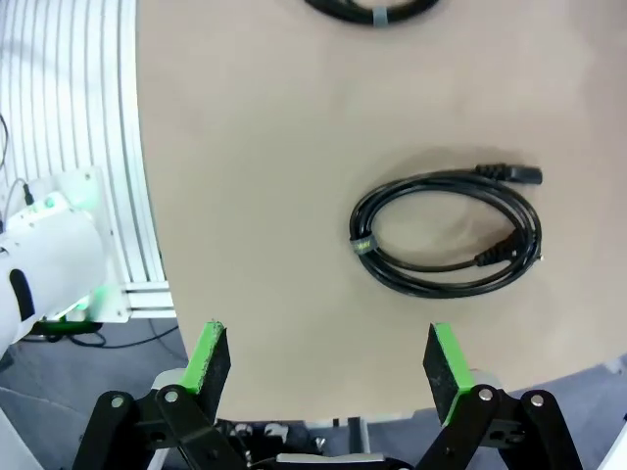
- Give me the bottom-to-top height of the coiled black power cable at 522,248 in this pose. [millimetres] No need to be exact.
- It stands 44 millimeters high.
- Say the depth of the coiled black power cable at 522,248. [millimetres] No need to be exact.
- Its depth is about 265 millimeters.
